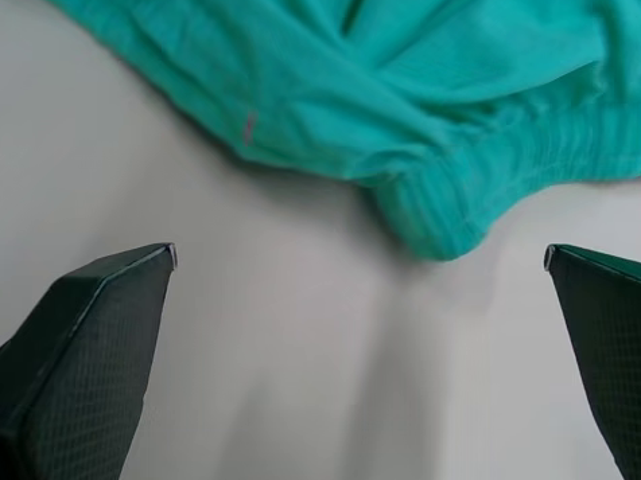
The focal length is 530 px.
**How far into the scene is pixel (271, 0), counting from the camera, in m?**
about 0.145m

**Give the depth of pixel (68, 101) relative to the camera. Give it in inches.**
about 6.4in

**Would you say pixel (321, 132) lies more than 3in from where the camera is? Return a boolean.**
true

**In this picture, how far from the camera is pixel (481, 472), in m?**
about 0.132m

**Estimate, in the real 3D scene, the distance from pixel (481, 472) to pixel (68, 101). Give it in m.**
about 0.157m

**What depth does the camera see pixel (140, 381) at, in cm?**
about 8.7cm

